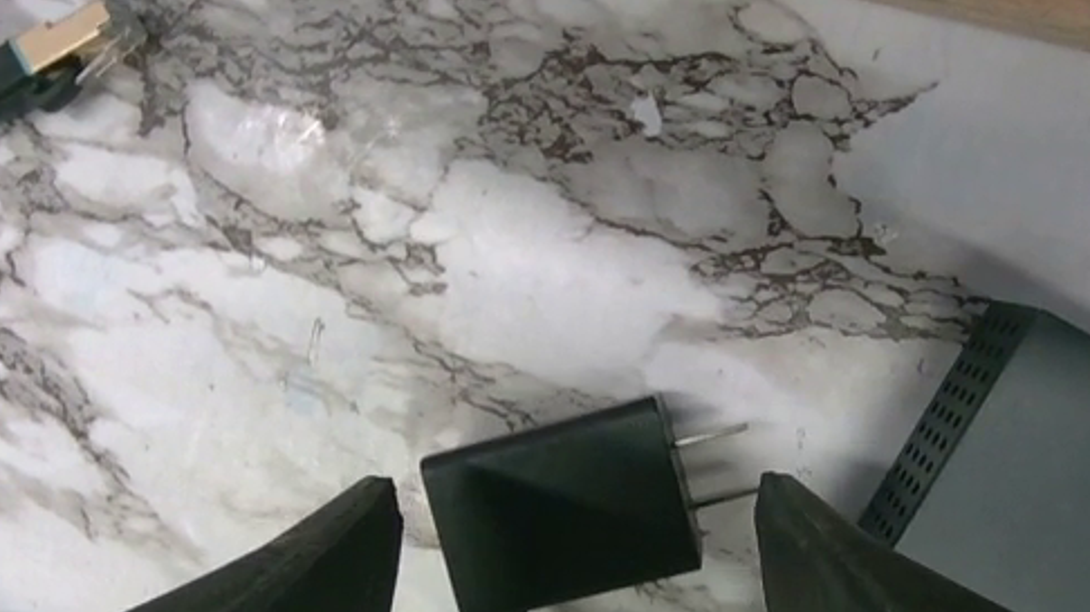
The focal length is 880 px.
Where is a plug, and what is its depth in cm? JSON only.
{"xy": [566, 512], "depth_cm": 16.9}
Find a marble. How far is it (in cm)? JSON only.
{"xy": [431, 182], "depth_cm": 18.9}
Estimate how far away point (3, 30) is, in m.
0.192
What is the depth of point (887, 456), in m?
0.189
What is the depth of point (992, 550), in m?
0.164
